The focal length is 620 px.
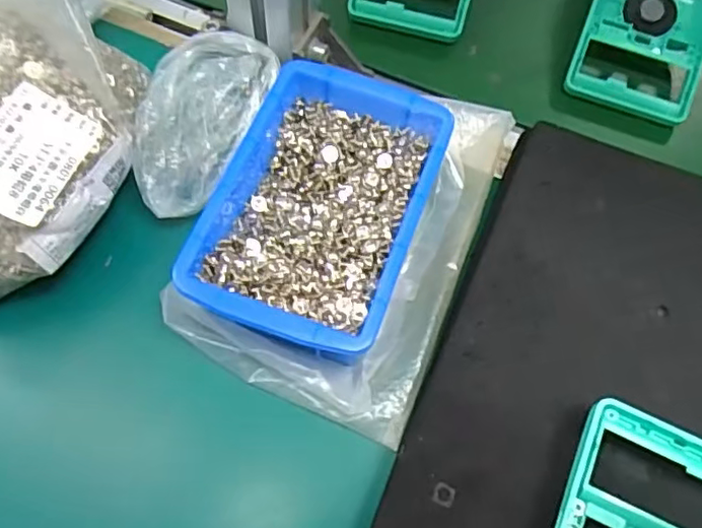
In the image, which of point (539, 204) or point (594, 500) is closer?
point (594, 500)

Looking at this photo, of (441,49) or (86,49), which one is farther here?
(441,49)

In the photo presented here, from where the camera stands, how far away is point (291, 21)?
0.336 metres

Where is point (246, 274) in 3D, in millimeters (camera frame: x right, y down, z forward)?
(-51, 5, 299)

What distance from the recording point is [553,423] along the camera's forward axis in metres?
0.282

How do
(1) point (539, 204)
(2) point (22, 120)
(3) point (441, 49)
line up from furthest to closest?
1. (3) point (441, 49)
2. (1) point (539, 204)
3. (2) point (22, 120)

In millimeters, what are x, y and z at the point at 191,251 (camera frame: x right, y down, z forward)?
(-74, -6, 287)

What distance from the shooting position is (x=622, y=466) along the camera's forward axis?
278 millimetres

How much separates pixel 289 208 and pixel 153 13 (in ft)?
0.636

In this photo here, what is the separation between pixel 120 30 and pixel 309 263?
0.217 m

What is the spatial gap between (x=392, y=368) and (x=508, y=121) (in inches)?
6.67

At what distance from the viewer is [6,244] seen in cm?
29.1

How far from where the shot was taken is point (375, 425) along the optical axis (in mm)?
301

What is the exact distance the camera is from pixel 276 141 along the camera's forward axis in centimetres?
33.6

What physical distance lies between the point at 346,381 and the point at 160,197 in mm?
138

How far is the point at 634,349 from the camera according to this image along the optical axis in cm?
29.8

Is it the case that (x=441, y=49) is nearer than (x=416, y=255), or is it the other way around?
(x=416, y=255)

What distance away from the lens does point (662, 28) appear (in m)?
0.415

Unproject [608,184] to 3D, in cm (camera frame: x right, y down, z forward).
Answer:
(14.2, -4.4, 34.0)

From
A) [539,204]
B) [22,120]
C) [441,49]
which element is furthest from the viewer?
[441,49]

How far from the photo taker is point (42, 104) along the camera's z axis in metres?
0.286

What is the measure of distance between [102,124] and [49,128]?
24 mm

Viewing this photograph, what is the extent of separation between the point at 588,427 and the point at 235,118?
24.2cm
